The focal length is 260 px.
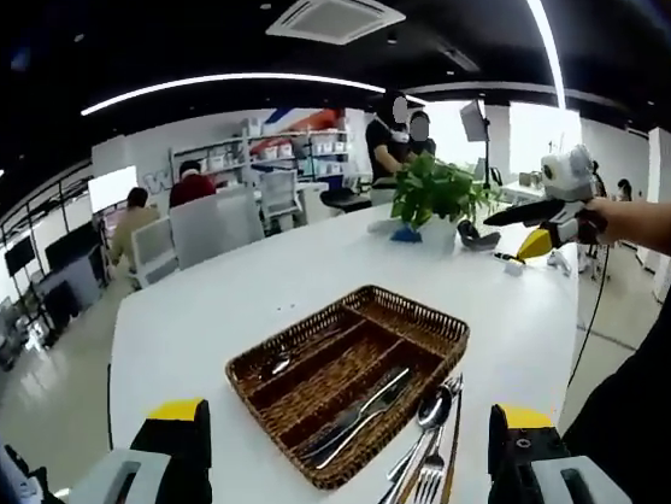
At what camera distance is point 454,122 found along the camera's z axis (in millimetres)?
4569

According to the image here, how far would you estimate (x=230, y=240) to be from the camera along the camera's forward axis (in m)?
1.17

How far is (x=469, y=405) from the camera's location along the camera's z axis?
0.934 feet

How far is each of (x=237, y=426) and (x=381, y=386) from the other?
0.23 meters

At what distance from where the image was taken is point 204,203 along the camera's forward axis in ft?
3.58

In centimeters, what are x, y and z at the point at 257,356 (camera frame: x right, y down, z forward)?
(-13.8, 17.6, 39.8)

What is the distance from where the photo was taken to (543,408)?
0.765 ft

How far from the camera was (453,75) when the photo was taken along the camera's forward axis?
3532 millimetres

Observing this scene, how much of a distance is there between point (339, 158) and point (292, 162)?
1215mm

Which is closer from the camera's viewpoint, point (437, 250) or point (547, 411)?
point (547, 411)

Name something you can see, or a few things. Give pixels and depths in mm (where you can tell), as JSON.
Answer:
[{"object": "wicker tray", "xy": [351, 374]}, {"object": "potted plant", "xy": [437, 199], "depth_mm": 743}]

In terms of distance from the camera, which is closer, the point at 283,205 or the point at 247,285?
the point at 247,285

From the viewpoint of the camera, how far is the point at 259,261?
0.89 m

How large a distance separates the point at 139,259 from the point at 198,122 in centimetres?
356.6

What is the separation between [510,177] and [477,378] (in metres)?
5.30

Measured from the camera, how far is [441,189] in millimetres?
719

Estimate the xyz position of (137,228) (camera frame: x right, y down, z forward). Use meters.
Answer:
(-1.487, -0.228, 1.482)

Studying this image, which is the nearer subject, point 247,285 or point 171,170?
point 247,285
